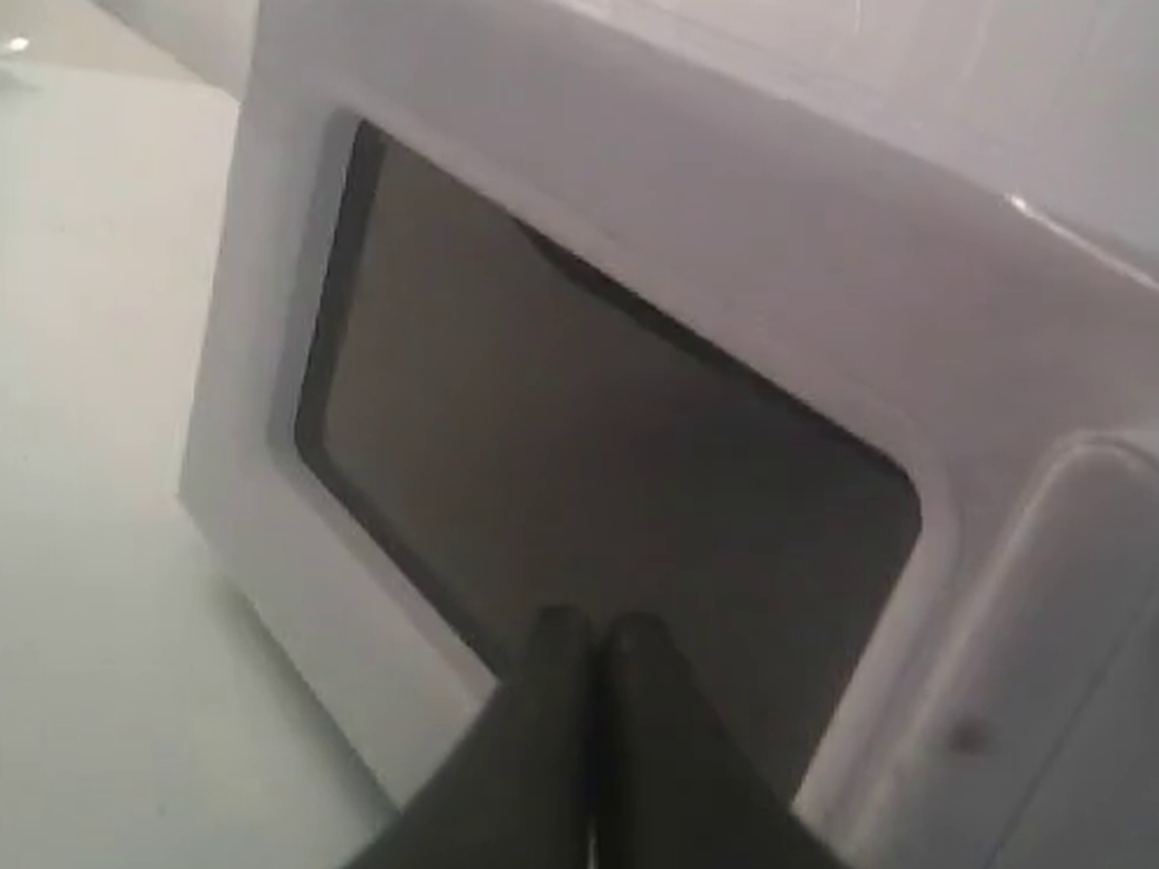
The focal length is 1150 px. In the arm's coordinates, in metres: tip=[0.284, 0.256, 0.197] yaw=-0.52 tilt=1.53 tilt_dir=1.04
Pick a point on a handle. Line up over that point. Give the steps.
Handle: at (1069, 629)
Spot straight below the gripper: below the image
Offset right in the image: about 0.070 m
Offset up in the image: about 0.039 m
Image right, in the arm's axes = (cos(yaw), sin(yaw)) = (cos(-0.52), sin(-0.52)) = (0.868, -0.497)
Image up, in the arm's axes = (-sin(yaw), cos(yaw)) = (0.497, 0.868)
Move = offset right * image right + offset up * image up = 0.070 * (0.868, -0.497) + 0.039 * (0.497, 0.868) = (0.080, -0.001) m
Target = tip + move = (0.284, 0.256) + (0.080, -0.001) = (0.364, 0.255) m
Length of the move = sqrt(0.080^2 + (-0.001)^2) = 0.080 m
Already lined up (within 0.02 m)? 0.080 >= 0.02, so no
